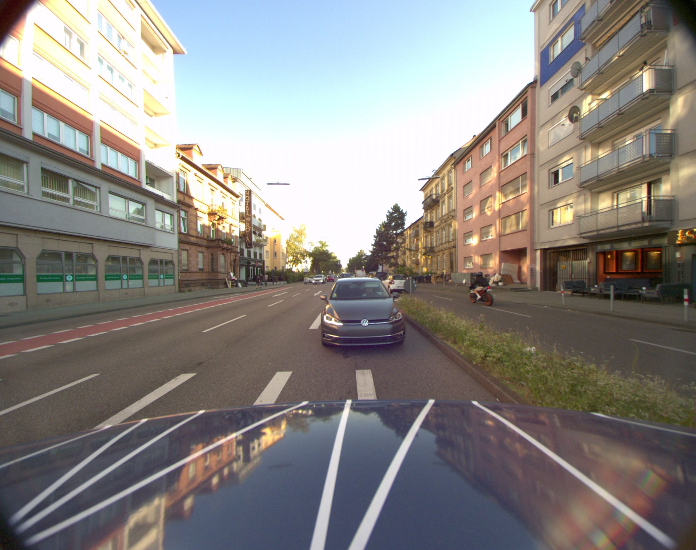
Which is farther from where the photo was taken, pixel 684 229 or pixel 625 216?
pixel 625 216

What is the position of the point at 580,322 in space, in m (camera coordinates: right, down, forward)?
(7.95, 1.53, 8.40)

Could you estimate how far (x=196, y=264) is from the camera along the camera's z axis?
1003 inches

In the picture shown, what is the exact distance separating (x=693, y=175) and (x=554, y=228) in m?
6.90

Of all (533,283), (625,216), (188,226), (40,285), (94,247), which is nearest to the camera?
(625,216)

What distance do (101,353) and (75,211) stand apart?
1344 cm

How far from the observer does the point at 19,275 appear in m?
11.8

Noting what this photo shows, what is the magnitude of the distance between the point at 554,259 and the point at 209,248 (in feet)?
105

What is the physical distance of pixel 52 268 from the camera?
1338 centimetres

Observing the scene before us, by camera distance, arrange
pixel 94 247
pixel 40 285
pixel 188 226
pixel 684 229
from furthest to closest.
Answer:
1. pixel 188 226
2. pixel 94 247
3. pixel 40 285
4. pixel 684 229

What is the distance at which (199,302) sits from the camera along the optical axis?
1739 centimetres

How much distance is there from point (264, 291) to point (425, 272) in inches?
950

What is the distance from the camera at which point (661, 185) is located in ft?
37.0

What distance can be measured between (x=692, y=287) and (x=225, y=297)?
27499 mm

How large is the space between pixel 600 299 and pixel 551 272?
4.74 metres

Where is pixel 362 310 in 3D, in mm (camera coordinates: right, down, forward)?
(272, 705, 5196)

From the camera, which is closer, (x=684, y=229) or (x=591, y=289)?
(x=684, y=229)

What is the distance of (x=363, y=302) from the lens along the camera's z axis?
593 cm

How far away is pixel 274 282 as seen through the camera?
41.1 meters

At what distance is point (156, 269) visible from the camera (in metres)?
20.0

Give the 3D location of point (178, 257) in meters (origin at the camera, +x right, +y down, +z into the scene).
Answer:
(-15.79, -1.89, 22.56)

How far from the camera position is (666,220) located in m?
10.9

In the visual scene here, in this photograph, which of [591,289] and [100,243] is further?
[100,243]
